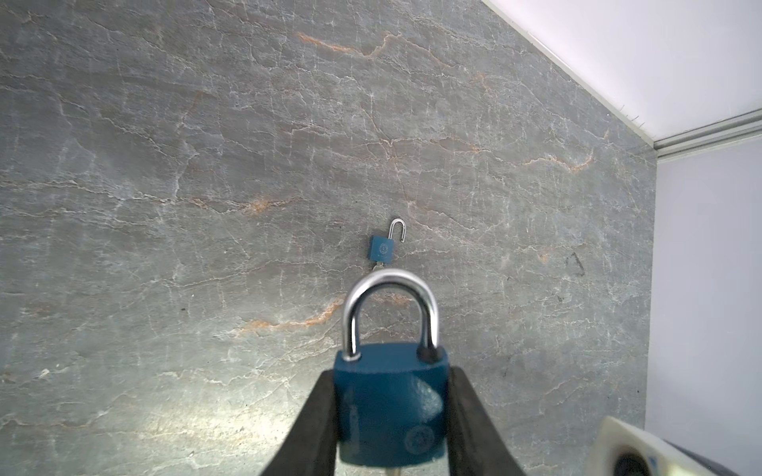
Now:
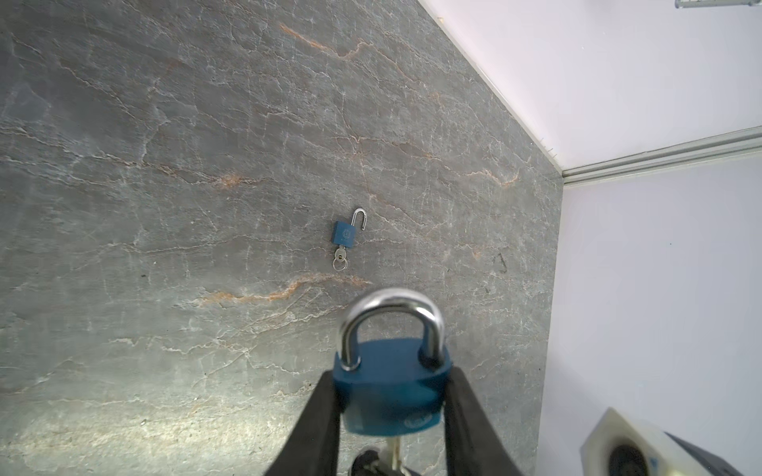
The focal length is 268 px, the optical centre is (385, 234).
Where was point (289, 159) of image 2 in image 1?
[318, 174]
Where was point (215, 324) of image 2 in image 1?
[253, 354]
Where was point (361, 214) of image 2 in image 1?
[399, 225]
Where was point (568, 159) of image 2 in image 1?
[660, 126]
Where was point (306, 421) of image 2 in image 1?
on the gripper
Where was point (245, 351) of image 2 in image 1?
[285, 381]
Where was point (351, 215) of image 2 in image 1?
[388, 227]
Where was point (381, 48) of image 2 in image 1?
[411, 37]
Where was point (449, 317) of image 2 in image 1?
[513, 334]
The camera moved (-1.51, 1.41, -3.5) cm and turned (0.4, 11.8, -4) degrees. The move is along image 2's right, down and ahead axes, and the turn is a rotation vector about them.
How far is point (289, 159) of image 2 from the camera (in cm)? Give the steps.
Match in image 1: (318, 174)
Lens distortion: small
Without the rotation = (318, 174) rotated by (-0.4, -11.8, 4) degrees = (260, 165)
Disparity in x = 260 - 289 = -29 px
Pixels from centre = 260 - 385 = -125 px
Depth = (focal length * move right - pixels from centre * move ahead) / disparity = (268 * (-1.51) - (-125) * (-3.5)) / (-29) = (-404.68 - 437.5) / (-29) = -842.18 / (-29) = 29.0 cm
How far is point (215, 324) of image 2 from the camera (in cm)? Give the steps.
Match in image 1: (253, 354)
Lens distortion: small, but non-square pixels can throw off triangulation
Estimated depth: about 23.8 cm
